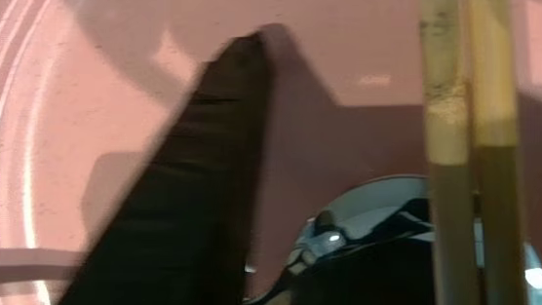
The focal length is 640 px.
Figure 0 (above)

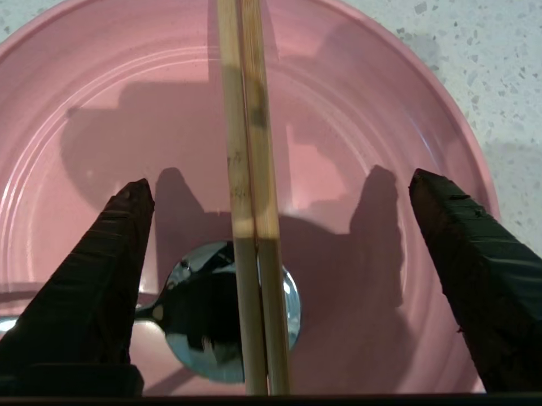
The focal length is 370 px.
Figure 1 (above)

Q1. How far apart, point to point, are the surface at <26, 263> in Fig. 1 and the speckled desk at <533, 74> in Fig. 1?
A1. 23.2 cm.

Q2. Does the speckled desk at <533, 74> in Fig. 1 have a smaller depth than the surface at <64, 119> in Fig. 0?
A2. No.

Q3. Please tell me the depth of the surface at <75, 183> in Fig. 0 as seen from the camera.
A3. 14.5 cm.

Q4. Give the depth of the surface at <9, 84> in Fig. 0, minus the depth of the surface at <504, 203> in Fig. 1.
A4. -2.5 cm.

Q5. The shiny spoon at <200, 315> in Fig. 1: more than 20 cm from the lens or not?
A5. No.

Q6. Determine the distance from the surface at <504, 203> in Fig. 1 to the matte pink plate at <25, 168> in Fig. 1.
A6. 20.1 cm.

